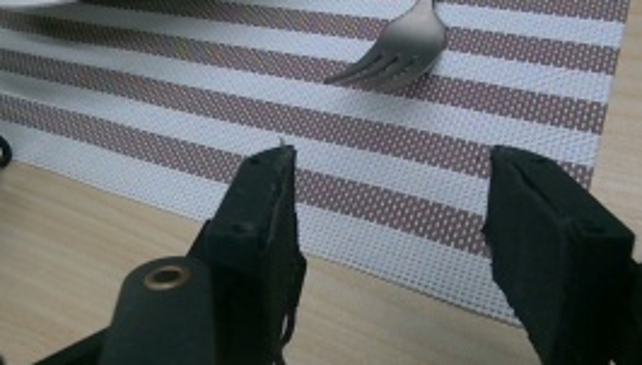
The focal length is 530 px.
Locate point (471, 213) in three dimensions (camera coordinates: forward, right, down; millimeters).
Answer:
(145, 42, 9)

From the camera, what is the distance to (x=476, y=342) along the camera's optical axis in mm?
129

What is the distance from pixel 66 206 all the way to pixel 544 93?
16.4cm

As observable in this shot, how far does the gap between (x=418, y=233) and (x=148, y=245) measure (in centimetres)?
8.5

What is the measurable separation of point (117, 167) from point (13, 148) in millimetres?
53

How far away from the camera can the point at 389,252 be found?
0.146 metres

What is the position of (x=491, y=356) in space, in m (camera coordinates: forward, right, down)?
(0.126, 0.041, 0.042)

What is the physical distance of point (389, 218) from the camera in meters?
0.151

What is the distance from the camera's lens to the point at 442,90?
6.63 inches

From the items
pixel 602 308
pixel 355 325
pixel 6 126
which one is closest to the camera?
pixel 602 308

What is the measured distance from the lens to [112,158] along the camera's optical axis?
0.193m

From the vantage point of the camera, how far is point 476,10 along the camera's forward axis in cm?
18.2

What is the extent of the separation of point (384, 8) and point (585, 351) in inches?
5.97

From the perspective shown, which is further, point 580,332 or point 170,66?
point 170,66

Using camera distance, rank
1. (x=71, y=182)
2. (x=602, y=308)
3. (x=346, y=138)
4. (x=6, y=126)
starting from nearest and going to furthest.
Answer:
(x=602, y=308)
(x=346, y=138)
(x=71, y=182)
(x=6, y=126)

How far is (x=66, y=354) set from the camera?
2.66 inches

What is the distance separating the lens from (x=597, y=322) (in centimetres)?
7.0

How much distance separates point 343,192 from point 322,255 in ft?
0.067

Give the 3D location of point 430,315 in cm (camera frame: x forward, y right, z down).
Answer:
(13.5, 2.8, 3.4)

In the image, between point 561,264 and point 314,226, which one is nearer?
point 561,264

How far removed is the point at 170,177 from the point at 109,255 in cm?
3.1

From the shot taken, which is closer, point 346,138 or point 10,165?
point 346,138

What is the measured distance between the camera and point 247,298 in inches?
2.91
